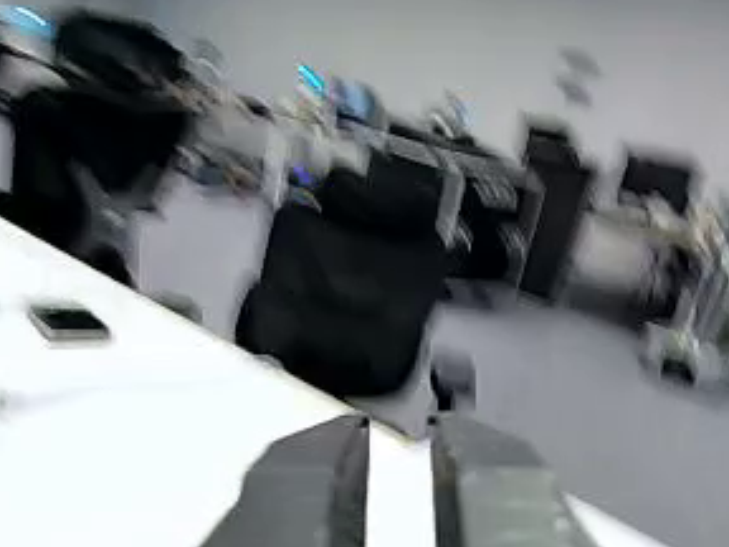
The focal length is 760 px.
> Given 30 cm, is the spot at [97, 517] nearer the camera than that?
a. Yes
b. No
b
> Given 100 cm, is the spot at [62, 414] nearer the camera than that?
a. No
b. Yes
b
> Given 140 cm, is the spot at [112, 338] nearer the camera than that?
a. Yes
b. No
a
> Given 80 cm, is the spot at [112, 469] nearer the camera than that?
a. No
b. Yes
b
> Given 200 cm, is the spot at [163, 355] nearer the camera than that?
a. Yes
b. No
a
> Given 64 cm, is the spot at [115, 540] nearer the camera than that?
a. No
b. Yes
b
